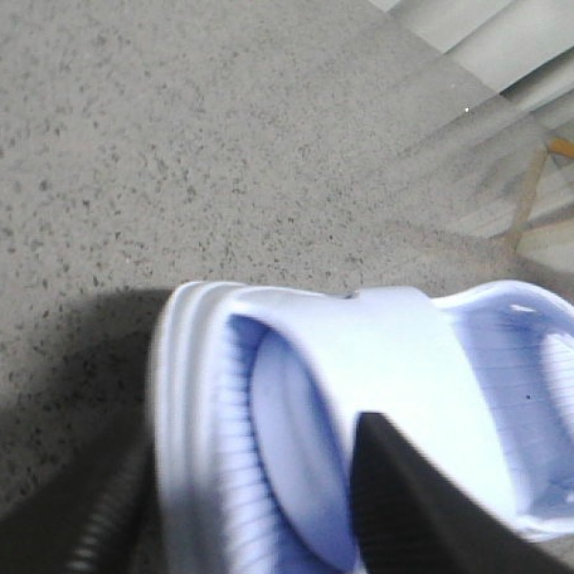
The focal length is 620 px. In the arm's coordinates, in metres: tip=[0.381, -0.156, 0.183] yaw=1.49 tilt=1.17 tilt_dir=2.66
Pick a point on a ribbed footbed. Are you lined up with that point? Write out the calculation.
Ribbed footbed: pixel (272, 567)
Going straight down, the gripper lands at: (163, 486)
Error right in the image ≈ 0.031 m
Error up in the image ≈ -0.011 m
Image right, in the arm's axes = (cos(yaw), sin(yaw)) = (cos(1.49), sin(1.49)) = (0.081, 0.997)
Image up, in the arm's axes = (-sin(yaw), cos(yaw)) = (-0.997, 0.081)
Move = error right × image right + error up × image up = 0.031 × (0.081, 0.997) + (-0.011) × (-0.997, 0.081) = (0.013, 0.030) m
Target = tip + move = (0.381, -0.156) + (0.013, 0.030) = (0.394, -0.126) m
Length of the move = √(0.013² + 0.030²) = 0.033 m
Lined up (within 0.02 m)? 0.033 ≥ 0.02, so no
